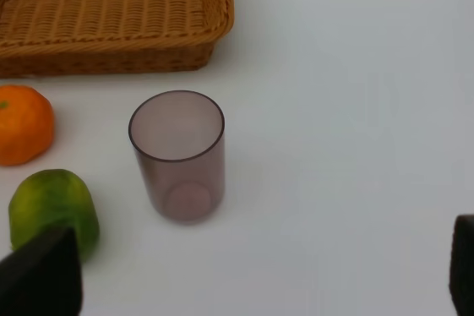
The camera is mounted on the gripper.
Measured across, the cup comes to 0.067 meters.
The orange lies at roughly 0.432 meters from the camera.
Along its longest axis, the cup measures 0.106 meters.
Out of the tan basket and the cup, closest to the camera is the cup.
